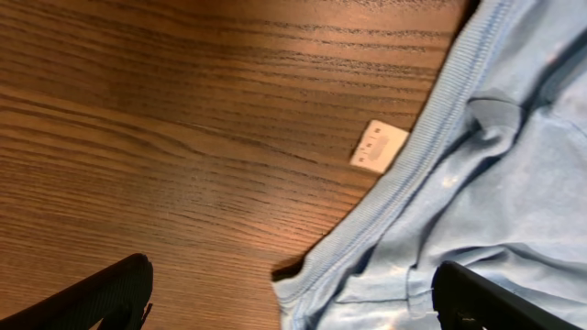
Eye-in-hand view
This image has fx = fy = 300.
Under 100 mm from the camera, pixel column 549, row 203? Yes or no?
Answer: no
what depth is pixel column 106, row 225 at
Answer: Somewhere near 172 mm.
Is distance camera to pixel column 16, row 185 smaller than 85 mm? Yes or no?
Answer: no
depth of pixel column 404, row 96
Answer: Pixel column 404, row 96 sits about 147 mm away.
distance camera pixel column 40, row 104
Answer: 138 mm.
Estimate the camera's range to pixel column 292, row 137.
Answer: Maybe 153 mm.
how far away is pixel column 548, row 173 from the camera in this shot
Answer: 165 mm, roughly.
